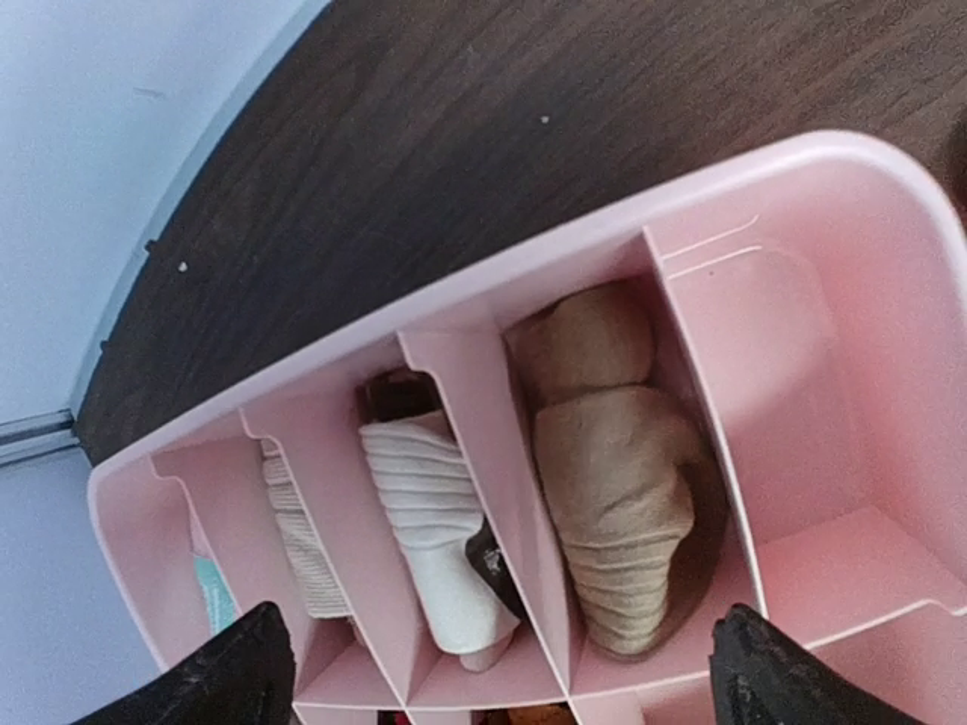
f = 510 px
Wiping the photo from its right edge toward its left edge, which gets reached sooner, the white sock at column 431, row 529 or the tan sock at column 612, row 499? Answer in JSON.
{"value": "the tan sock"}
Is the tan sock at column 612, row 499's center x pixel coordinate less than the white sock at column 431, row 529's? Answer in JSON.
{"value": "no"}
